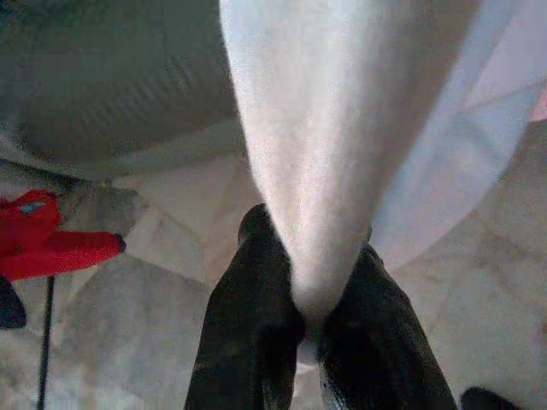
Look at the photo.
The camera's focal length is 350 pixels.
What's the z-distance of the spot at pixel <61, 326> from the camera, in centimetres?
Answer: Roughly 90.2 centimetres.
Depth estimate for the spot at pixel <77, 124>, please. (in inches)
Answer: Roughly 19.7 inches.
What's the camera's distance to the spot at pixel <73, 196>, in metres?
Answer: Roughly 0.949 metres.
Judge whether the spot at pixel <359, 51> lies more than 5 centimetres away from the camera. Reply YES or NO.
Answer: YES.
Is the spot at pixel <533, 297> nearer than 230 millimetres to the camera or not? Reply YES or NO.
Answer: NO.
